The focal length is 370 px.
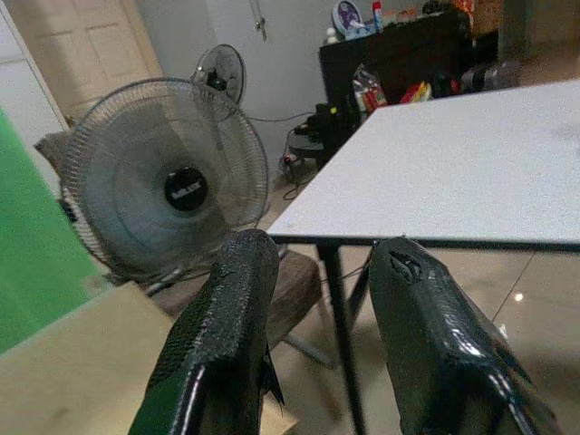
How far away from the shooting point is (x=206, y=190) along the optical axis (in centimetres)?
83.2

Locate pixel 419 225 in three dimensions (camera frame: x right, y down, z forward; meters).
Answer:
(0.159, 0.006, 0.464)

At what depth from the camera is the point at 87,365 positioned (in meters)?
0.392

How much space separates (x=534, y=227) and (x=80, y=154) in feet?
2.445

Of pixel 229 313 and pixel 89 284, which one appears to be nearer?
pixel 229 313

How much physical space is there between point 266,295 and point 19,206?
0.487 m

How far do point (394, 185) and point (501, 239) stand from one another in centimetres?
21.0

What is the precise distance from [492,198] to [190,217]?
608 millimetres

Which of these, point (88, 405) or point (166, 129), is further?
point (166, 129)

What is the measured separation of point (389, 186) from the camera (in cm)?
58.5

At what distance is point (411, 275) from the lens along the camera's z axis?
76 mm

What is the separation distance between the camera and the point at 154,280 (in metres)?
0.909

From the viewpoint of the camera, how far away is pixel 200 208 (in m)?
0.846

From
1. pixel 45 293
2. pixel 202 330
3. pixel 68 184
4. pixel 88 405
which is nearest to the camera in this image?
pixel 202 330

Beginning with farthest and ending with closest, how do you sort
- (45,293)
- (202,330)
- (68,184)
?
(68,184)
(45,293)
(202,330)

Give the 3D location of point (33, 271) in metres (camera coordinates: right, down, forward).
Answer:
(-0.325, 0.063, 0.461)

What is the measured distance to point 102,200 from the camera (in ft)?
2.414

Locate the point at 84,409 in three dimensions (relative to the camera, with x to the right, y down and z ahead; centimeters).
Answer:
(-19.0, 17.1, 33.7)

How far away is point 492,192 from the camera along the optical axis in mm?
489

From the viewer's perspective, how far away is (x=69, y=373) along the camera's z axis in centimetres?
38.8

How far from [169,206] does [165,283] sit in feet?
0.835

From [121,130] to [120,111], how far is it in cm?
3.9
